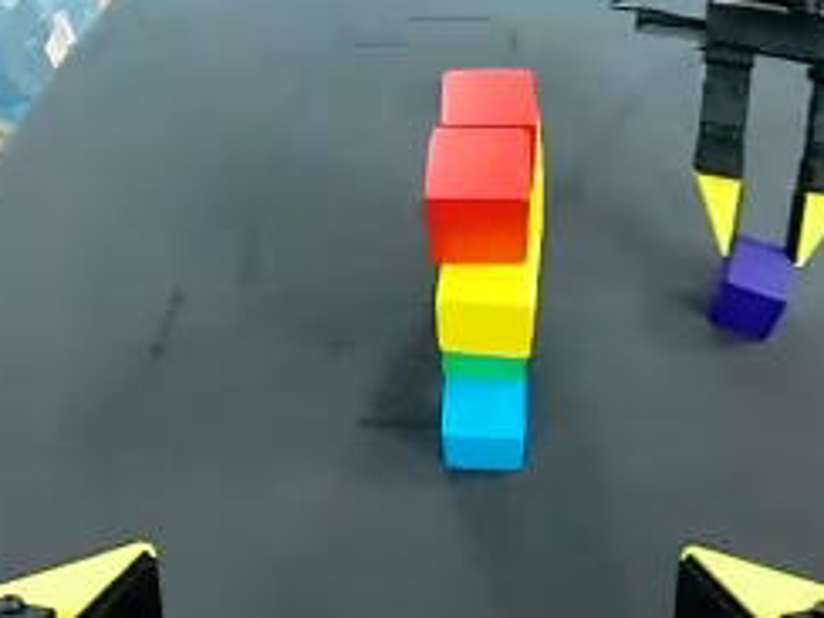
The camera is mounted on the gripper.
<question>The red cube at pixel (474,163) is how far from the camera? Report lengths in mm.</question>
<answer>Around 204 mm</answer>
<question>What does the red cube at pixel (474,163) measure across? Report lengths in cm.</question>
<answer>Around 2.9 cm</answer>
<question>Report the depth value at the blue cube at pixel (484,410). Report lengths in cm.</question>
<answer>Around 25.4 cm</answer>
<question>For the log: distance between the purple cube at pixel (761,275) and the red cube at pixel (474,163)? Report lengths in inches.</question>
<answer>Around 6.1 in</answer>
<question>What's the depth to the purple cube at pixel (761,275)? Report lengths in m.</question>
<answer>Around 0.282 m</answer>
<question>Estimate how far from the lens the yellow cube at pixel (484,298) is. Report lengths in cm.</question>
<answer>Around 21.3 cm</answer>
